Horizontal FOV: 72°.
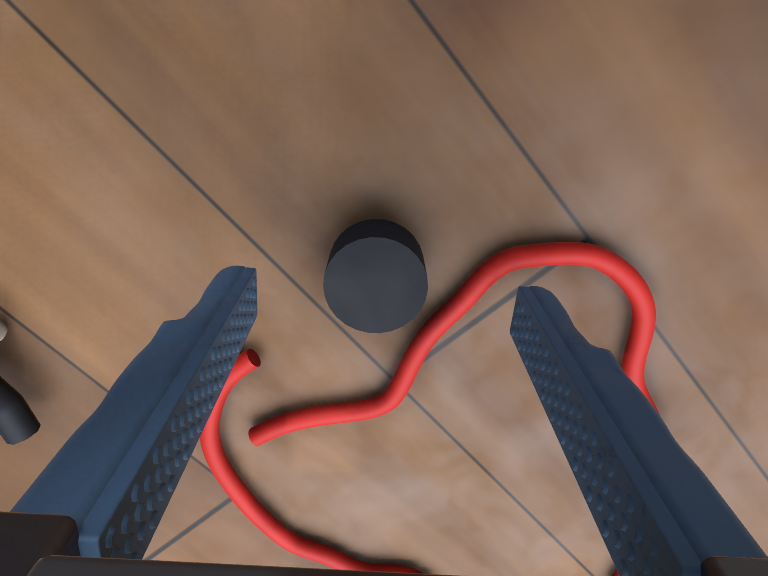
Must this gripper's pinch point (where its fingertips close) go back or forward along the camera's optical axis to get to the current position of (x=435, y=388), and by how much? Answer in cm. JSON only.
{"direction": "forward", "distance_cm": 4.4}

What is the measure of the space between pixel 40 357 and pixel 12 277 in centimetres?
3.4

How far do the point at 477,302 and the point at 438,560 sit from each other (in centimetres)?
13.5

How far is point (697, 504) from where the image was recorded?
8.5 cm

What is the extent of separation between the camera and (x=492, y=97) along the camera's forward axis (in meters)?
0.167

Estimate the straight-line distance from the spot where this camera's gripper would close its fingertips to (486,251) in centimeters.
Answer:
4.4

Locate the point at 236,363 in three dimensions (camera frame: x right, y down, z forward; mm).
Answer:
(-55, 28, 199)

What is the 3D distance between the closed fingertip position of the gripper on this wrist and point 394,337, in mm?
37

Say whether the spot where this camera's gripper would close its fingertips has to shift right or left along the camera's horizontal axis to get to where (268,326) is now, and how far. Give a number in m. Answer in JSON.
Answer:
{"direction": "left", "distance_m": 0.044}

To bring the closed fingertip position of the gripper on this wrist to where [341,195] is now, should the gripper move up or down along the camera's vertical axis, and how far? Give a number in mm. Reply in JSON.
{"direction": "up", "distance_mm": 35}

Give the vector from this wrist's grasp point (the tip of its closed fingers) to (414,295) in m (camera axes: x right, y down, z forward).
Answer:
(0.009, -0.002, 0.005)

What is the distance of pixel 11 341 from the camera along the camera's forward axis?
203 mm

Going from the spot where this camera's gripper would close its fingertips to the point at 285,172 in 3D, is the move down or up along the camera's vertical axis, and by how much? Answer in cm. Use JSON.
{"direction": "up", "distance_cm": 4.3}

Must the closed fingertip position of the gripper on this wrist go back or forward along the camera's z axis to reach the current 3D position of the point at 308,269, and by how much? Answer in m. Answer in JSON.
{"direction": "forward", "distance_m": 0.023}

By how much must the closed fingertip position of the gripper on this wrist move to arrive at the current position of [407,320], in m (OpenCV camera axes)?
(0.007, 0.007, 0.009)

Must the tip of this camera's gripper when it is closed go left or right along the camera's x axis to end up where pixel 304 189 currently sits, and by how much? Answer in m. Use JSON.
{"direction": "left", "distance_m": 0.028}

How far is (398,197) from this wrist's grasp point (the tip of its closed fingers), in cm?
3.7

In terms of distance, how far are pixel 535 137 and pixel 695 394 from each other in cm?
12.6

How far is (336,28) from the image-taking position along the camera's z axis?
0.523 ft

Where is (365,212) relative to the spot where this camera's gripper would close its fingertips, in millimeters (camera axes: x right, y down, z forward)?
(-7, -30, 14)
